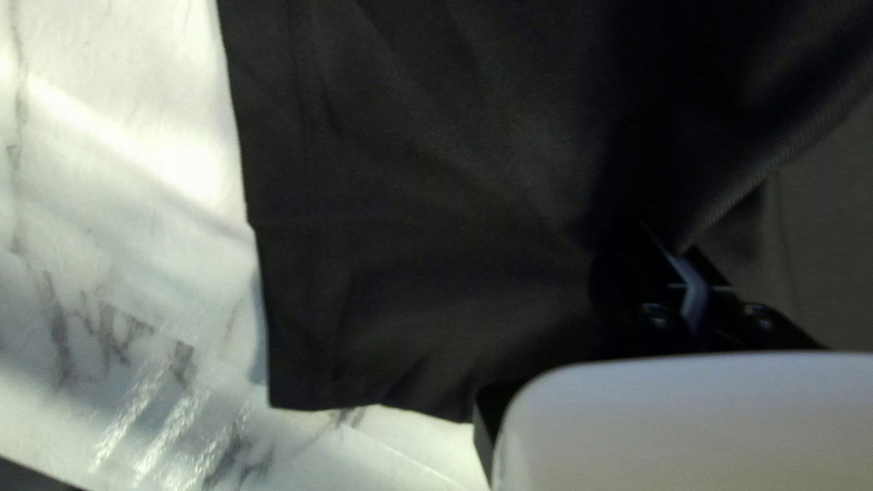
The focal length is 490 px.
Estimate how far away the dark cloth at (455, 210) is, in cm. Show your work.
Physical span ≈ 17.4 cm
Edge pixels: (248, 210), (784, 210)
Span in pixels = 784 - 248 = 536 px
Depth = focal length × physical span / span in pixels = 490 × 17.4 / 536 = 15.9 cm
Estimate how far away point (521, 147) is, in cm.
15.0
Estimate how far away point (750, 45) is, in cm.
12.4
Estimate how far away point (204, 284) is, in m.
0.19
